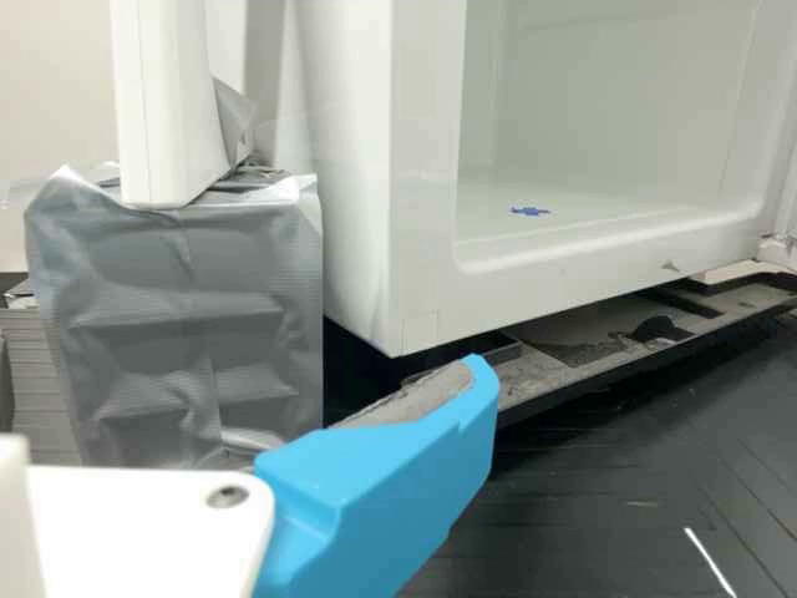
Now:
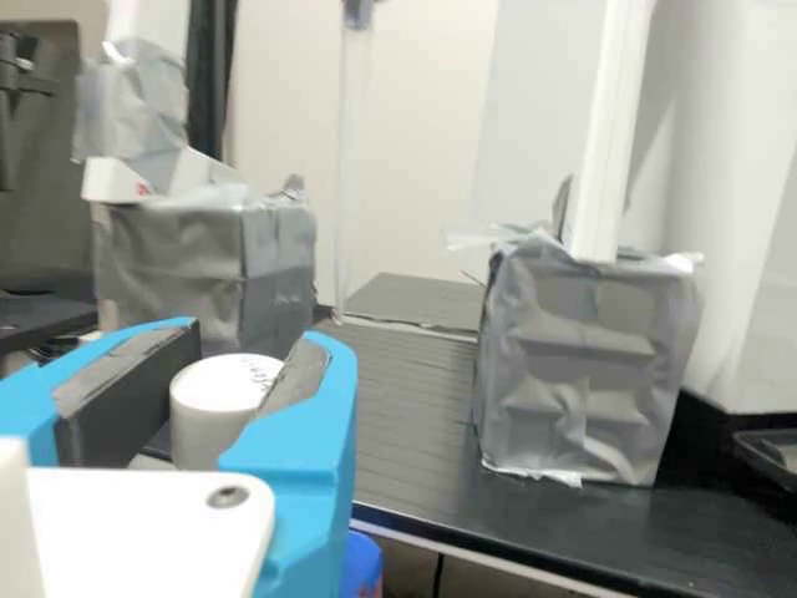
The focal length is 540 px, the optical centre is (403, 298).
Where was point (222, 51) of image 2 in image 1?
out of view
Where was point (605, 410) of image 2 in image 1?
[241, 391]
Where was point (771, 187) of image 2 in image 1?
[379, 76]
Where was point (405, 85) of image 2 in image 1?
out of view
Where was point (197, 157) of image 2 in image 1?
out of view
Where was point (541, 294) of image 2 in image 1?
[99, 261]
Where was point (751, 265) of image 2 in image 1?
[379, 180]
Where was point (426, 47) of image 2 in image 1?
out of view
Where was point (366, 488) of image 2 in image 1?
out of view
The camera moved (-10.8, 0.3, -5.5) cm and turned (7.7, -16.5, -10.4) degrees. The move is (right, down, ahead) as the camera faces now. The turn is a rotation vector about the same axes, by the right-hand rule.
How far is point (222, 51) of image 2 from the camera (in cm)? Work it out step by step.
Match in image 1: out of view, so can't triangulate
Depth ≈ 118.1 cm
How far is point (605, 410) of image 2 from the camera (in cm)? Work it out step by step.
Match in image 1: (241, 391)
Lens distortion: small
Without the rotation = (241, 391) rotated by (-7.7, 16.5, 10.4) degrees = (378, 445)
Parallax in x = 378 - 605 = -227 px
Pixels from centre = 378 - 403 = -25 px
Depth = (focal length * move right - pixels from centre * move ahead) / parallax = (540 * (-10.8) - (-25) * (-5.5)) / (-227) = (-5832 - 137.5) / (-227) = -5969.5 / (-227) = 26.3 cm
